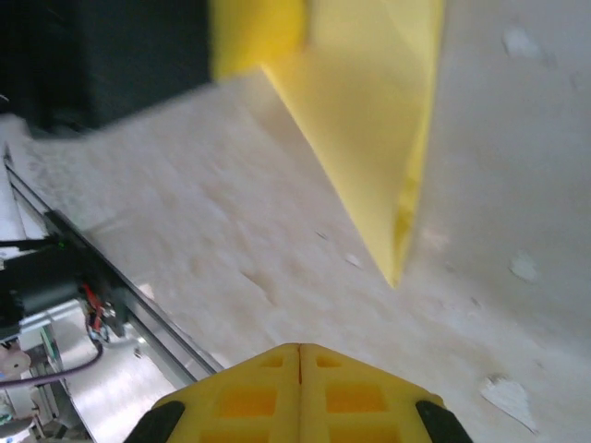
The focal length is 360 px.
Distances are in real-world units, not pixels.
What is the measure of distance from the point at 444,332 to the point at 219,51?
107 mm

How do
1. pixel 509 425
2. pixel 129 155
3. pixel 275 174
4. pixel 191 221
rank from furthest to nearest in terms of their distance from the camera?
pixel 129 155
pixel 191 221
pixel 275 174
pixel 509 425

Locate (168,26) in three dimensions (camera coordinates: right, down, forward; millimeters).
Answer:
(-32, -49, 89)

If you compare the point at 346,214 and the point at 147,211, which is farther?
the point at 147,211

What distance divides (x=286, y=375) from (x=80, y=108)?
0.291 ft

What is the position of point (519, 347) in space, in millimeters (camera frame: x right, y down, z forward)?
(63, 34, 101)

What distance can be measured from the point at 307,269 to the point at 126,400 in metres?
0.410

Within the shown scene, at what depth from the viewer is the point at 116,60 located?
0.090 meters

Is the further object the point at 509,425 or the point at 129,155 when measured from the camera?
the point at 129,155

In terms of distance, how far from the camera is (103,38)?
8.7 cm

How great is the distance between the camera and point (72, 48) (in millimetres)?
90

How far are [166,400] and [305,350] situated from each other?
0.106ft

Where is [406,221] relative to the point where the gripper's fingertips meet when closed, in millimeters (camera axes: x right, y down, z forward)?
(34, -36, 21)

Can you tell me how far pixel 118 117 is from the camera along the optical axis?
0.315ft

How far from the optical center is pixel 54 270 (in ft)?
1.167

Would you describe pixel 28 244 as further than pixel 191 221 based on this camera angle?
Yes

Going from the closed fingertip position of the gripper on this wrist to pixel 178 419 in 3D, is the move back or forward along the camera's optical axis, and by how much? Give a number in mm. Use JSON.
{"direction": "back", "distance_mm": 35}

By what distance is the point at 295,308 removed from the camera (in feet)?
0.543

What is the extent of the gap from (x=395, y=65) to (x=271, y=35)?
1.45 inches

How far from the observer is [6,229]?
60.0 centimetres

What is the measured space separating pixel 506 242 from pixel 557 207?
0.015m

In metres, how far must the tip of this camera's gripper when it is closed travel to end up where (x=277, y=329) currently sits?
0.089

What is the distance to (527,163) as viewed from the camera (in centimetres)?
8.7

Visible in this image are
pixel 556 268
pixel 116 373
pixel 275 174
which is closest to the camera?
pixel 556 268

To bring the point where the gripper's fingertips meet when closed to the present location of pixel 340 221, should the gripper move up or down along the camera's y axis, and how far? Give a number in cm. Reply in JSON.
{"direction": "up", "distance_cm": 3.7}

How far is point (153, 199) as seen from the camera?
0.235 meters

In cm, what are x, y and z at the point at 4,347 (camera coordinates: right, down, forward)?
(-65.1, 27.3, 80.3)
